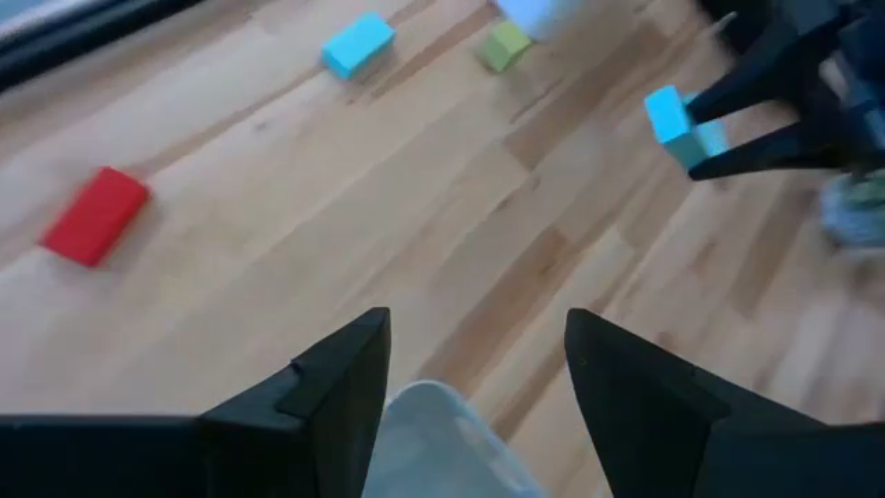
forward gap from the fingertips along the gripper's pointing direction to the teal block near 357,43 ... 30.6 cm
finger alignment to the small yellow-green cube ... 4.5 cm to the right, 9.7 cm up
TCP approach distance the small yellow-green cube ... 34.8 cm
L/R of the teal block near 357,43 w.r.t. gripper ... left
